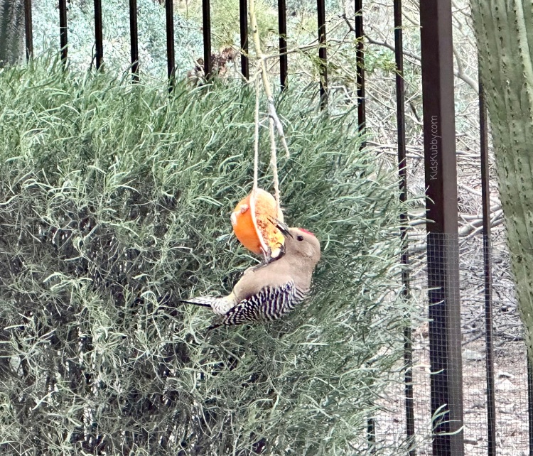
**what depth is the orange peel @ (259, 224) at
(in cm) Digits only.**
124.6

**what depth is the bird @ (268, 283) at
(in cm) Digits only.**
121.5

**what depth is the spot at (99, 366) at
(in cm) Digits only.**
145.2

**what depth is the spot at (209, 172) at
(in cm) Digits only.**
152.0

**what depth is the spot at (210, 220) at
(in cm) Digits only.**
149.6

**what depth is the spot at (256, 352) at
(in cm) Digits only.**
153.0

